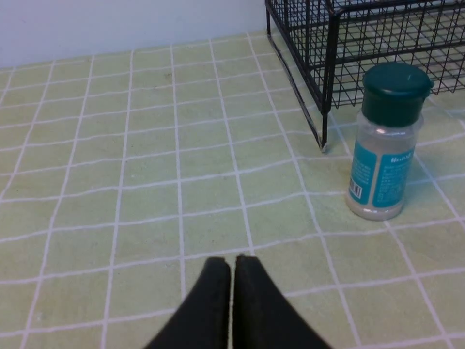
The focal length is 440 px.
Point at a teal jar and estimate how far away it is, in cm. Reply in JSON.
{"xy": [397, 84], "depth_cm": 24.8}
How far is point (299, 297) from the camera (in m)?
0.267
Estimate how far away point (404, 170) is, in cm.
28.2
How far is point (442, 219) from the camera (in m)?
0.303
